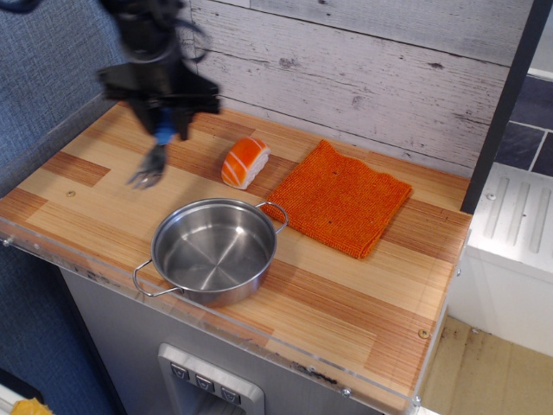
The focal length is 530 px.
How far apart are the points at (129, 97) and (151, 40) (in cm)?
8.1
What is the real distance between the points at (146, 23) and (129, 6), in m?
0.02
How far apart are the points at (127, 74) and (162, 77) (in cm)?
4.2
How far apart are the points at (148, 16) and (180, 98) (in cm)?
9.2
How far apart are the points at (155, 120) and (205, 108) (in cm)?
6.5
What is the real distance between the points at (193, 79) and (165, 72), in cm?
3.2
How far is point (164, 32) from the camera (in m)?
0.38
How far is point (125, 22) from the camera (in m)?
0.36
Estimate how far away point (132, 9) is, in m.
0.36
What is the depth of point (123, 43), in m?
0.39
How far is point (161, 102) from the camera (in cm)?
45.0
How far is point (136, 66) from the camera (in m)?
0.40
